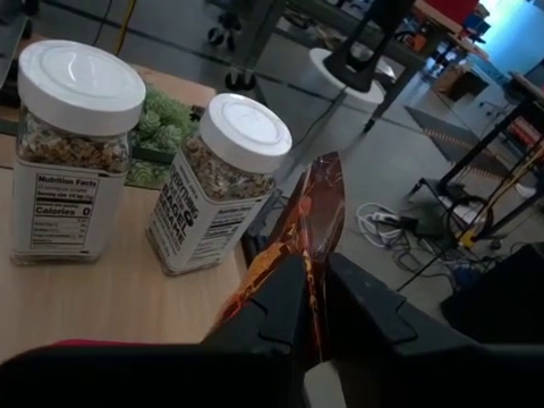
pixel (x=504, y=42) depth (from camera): 4.3m.
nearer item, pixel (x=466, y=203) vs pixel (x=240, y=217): Pixel (x=240, y=217).
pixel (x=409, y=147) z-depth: 3.2m.
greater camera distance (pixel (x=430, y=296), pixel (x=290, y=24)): Pixel (x=290, y=24).
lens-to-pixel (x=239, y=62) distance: 2.5m.
